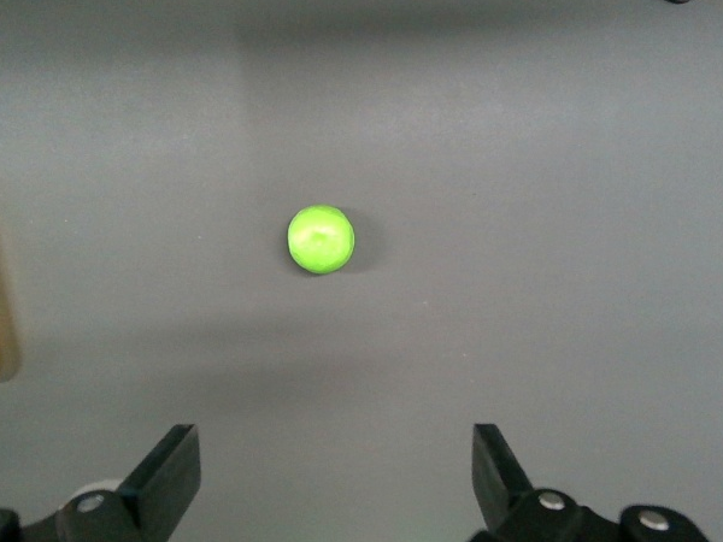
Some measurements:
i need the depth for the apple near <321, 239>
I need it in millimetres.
Estimated at 500 millimetres.

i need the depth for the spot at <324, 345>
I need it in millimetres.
Estimated at 599 millimetres.

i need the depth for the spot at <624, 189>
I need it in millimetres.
Estimated at 563 millimetres.

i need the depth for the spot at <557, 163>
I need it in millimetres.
Estimated at 556 millimetres.

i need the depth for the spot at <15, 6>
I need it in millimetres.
Estimated at 522 millimetres.

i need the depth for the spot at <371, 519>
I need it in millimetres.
Estimated at 648 millimetres.

